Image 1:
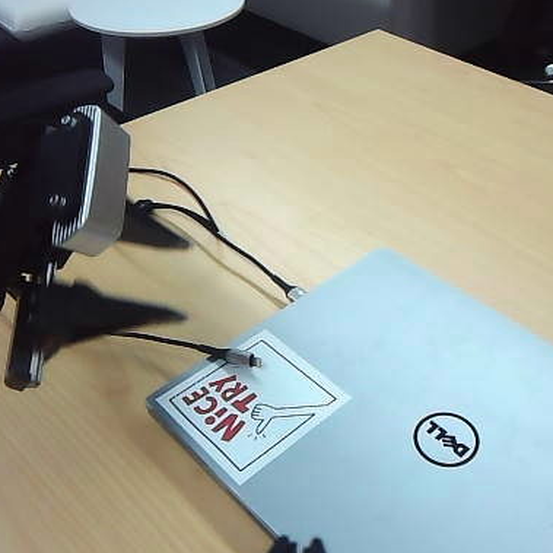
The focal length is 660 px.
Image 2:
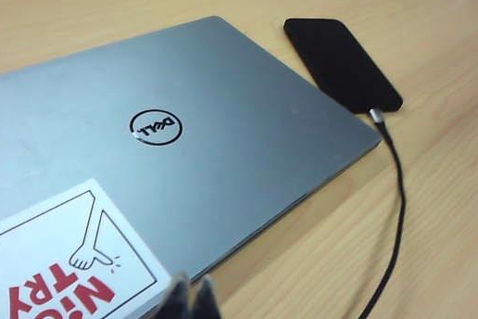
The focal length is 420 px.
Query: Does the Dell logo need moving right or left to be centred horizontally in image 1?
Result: Left
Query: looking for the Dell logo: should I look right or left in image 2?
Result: Left
